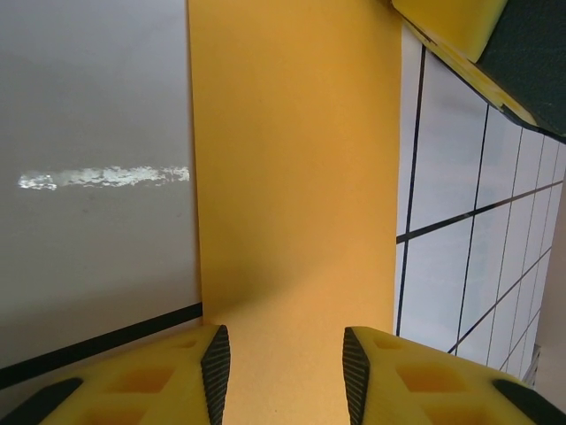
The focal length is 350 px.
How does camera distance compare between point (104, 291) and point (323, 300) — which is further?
point (323, 300)

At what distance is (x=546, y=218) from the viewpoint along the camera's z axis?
1.486 feet

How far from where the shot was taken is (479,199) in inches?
9.59

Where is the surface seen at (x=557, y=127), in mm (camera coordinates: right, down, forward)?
(77, -25, 97)

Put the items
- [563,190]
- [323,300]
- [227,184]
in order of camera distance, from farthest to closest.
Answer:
[563,190] → [323,300] → [227,184]

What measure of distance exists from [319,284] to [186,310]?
0.177ft

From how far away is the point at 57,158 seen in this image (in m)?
0.064

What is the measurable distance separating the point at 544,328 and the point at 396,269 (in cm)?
63.8

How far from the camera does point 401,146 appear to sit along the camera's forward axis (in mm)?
154

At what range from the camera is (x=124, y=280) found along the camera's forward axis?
7.6cm

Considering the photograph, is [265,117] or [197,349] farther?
[265,117]

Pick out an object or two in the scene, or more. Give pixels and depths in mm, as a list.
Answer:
- paper (296, 177): 110 mm

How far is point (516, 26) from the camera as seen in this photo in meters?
0.090

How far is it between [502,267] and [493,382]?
31.3cm

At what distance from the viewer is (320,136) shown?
0.377 ft

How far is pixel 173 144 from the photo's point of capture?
8.0 cm

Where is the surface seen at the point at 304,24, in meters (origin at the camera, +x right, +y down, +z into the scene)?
(0.007, -0.056, 0.102)

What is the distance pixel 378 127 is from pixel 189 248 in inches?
3.58
